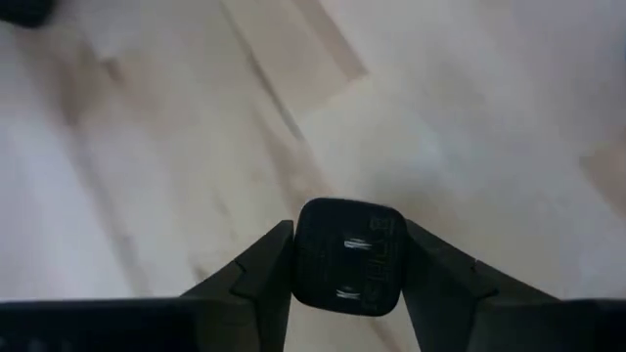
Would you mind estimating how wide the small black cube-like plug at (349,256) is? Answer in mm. About 33 millimeters.
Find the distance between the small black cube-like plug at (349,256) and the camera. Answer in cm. The depth is 9.3 centimeters.
